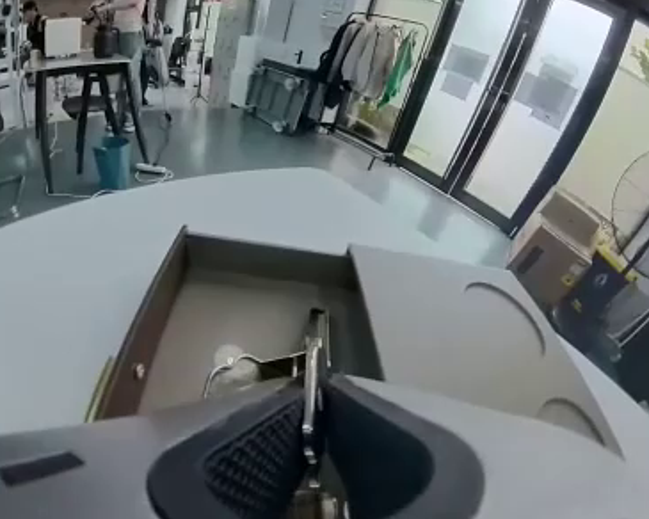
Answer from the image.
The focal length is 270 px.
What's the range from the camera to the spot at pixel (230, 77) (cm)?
332.6 centimeters
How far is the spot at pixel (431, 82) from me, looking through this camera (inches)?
94.2 inches
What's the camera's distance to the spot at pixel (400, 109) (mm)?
2655 millimeters
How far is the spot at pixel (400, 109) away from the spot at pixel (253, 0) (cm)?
263.2 centimeters
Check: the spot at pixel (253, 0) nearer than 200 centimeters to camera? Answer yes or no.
no
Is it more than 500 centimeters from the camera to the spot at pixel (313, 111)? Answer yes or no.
no
